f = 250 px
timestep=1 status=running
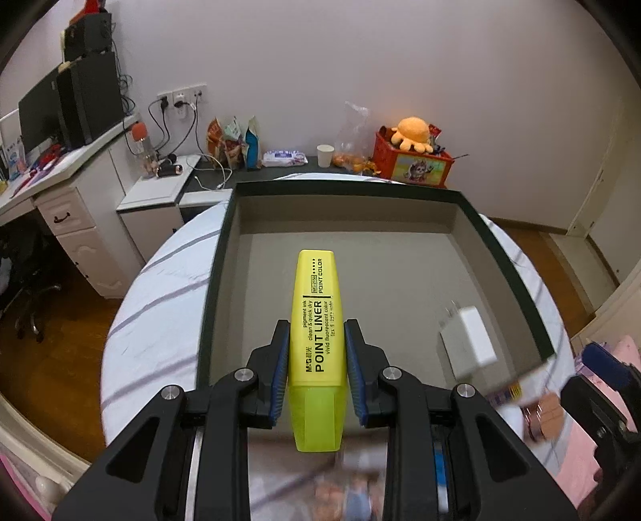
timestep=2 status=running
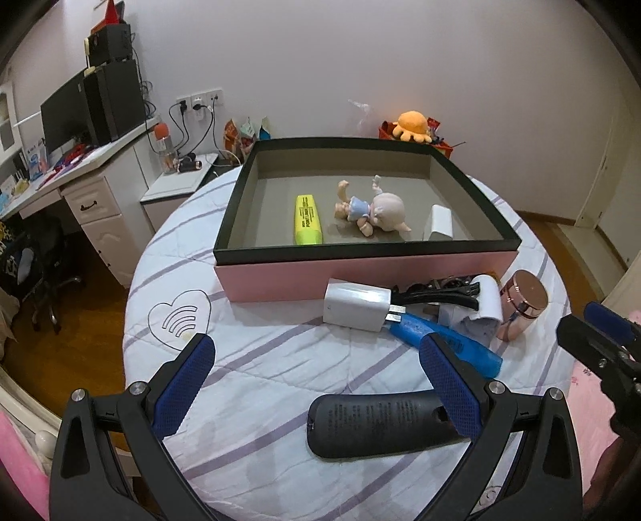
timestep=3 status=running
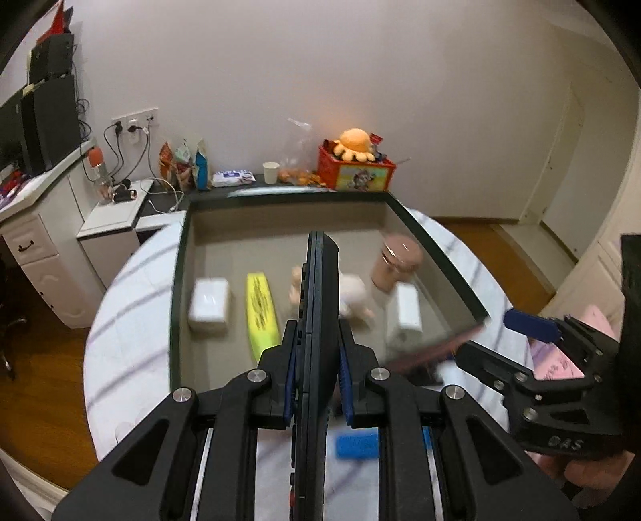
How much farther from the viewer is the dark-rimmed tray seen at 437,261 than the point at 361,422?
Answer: Looks like 20.7 cm.
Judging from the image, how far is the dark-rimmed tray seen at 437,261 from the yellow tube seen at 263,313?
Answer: About 20.5 cm, straight-line.
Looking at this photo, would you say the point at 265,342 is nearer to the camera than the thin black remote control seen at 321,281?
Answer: No.
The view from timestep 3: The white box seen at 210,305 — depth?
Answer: That's 21.2 cm.
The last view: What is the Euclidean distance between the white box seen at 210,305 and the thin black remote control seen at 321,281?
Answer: 14.5 cm or so.
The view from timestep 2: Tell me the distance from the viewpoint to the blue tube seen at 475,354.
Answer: It's roughly 15.3 cm from the lens.
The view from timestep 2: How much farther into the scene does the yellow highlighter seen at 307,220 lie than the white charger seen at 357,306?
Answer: Depth difference is 8.3 cm.
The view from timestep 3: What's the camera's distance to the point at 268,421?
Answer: Close to 6.1 cm.
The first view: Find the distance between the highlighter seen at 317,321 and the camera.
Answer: I'd say 11.0 cm.
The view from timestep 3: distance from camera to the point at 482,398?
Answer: The depth is 18.6 cm.
